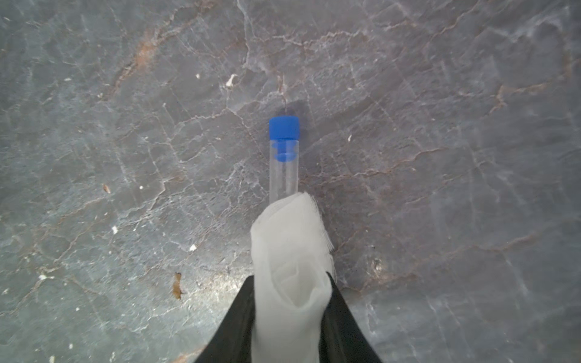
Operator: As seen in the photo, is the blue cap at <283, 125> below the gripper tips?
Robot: No.
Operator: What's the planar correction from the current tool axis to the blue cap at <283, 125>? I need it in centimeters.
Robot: It's 0.2 centimeters left and 6.2 centimeters up in the gripper's frame.
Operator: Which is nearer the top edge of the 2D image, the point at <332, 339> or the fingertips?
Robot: The fingertips are nearer the top of the 2D image than the point at <332, 339>.
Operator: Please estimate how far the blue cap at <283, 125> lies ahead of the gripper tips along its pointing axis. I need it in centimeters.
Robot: That'd be 4.5 centimeters.
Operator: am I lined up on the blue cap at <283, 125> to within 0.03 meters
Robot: no
